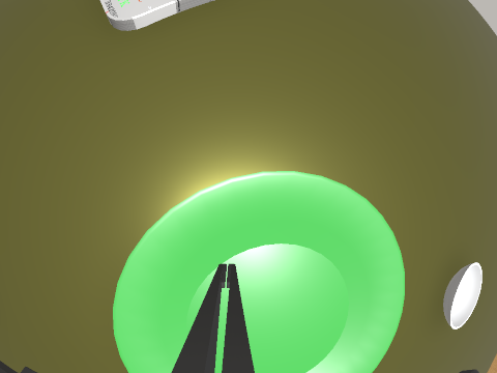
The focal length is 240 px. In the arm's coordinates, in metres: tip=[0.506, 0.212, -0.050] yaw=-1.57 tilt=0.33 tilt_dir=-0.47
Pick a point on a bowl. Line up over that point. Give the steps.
Bowl: pixel (464, 294)
Where the gripper would land: (224, 258)
Error right in the picture ≈ 0.320 m
Error up in the picture ≈ -0.103 m
Picture right, in the arm's axes = (cos(yaw), sin(yaw)) = (cos(-1.57), sin(-1.57)) = (0.001, -1.000)
Picture up, in the arm's axes = (-sin(yaw), cos(yaw)) = (1.000, 0.001)
Move = error right · picture right + error up · picture up = 0.320 · (0.001, -1.000) + (-0.103) · (1.000, 0.001) = (-0.103, -0.320) m
Goal = tip + move = (0.506, 0.212) + (-0.103, -0.320) = (0.403, -0.108) m
Length of the move = √((-0.103)² + (-0.320)²) = 0.336 m
Already lined up (within 0.02 m)? 0.336 ≥ 0.02, so no
